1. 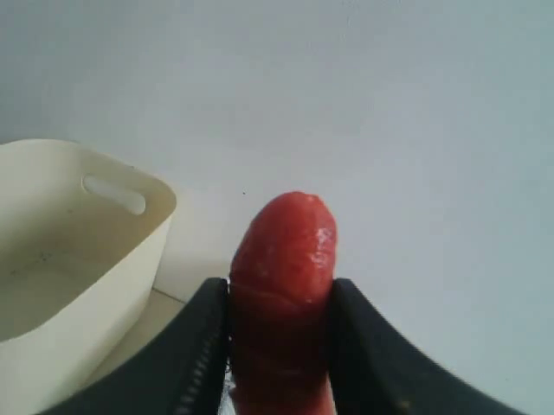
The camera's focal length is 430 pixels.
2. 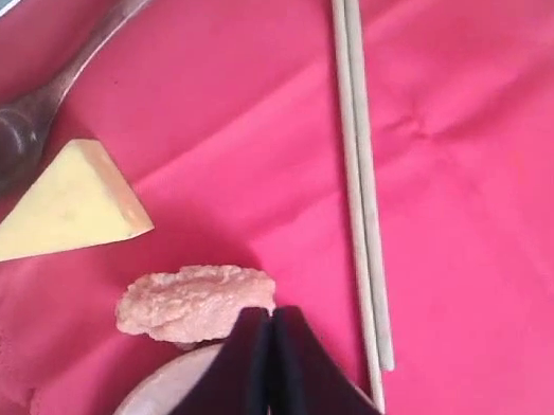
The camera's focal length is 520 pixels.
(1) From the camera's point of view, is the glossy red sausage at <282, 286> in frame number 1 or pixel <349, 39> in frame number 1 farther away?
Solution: pixel <349, 39> in frame number 1
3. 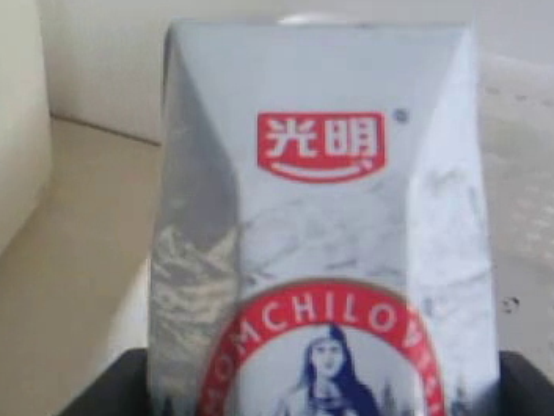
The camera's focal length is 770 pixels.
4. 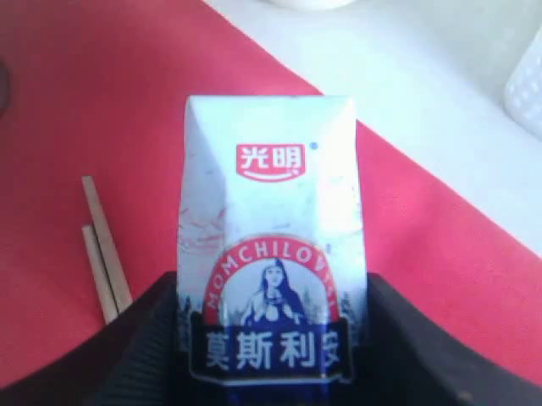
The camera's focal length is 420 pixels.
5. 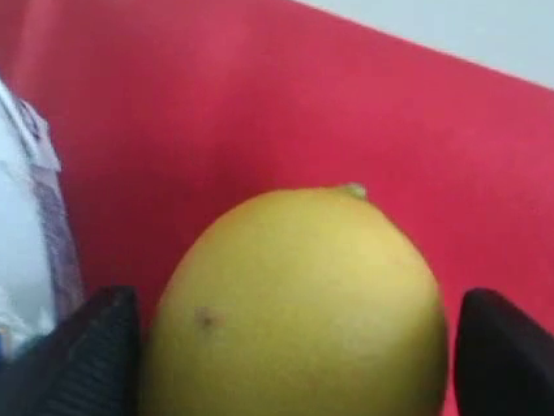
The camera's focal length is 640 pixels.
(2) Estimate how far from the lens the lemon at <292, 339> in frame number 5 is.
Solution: approximately 95 mm
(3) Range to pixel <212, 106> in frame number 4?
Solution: approximately 104 mm
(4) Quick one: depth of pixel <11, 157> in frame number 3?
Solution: approximately 269 mm
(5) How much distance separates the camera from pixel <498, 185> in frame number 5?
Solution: approximately 153 mm
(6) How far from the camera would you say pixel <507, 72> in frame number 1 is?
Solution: approximately 317 mm
